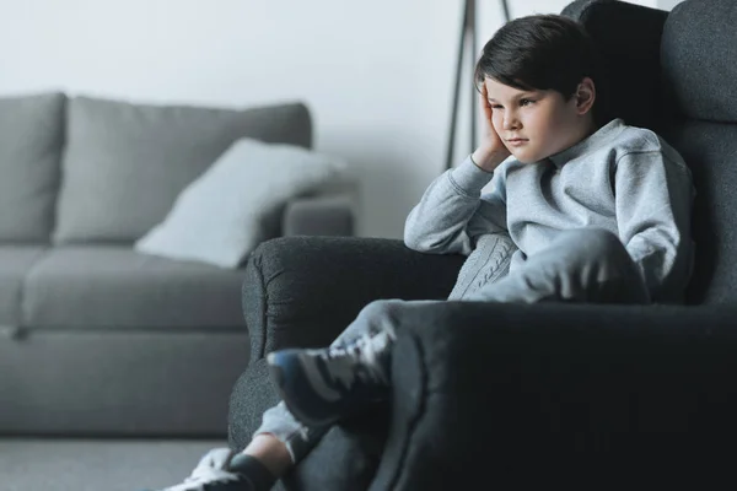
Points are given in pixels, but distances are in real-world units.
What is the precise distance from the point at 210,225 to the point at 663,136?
1.34m

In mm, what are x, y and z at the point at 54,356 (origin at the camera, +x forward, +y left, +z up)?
(2848, 765, -271)

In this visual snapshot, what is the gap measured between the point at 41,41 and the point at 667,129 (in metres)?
2.37

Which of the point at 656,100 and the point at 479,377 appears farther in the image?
the point at 656,100

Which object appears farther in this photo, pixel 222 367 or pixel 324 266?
pixel 222 367

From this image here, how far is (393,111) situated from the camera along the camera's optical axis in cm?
386

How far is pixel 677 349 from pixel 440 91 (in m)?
2.58

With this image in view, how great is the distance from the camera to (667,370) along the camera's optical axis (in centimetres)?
136

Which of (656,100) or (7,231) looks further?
(7,231)

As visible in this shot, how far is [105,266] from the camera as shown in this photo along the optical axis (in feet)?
9.55

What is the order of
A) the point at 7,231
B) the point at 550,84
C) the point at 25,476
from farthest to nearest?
the point at 7,231
the point at 25,476
the point at 550,84

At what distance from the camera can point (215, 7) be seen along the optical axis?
377 cm

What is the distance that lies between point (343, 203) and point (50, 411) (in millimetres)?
887

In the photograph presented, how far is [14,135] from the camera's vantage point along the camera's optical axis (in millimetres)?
3436

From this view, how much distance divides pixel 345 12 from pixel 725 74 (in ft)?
6.88

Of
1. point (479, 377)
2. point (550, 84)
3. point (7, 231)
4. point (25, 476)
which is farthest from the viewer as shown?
point (7, 231)

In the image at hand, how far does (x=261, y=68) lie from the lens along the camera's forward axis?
381cm

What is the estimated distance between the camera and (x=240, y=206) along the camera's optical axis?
3035 mm

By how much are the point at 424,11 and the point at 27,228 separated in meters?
1.43

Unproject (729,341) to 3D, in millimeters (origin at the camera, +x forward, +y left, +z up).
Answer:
(1368, -422, -113)

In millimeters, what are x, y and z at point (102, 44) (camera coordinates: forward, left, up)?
(3787, 862, 651)

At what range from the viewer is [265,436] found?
152 cm

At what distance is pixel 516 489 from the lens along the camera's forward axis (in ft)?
4.48
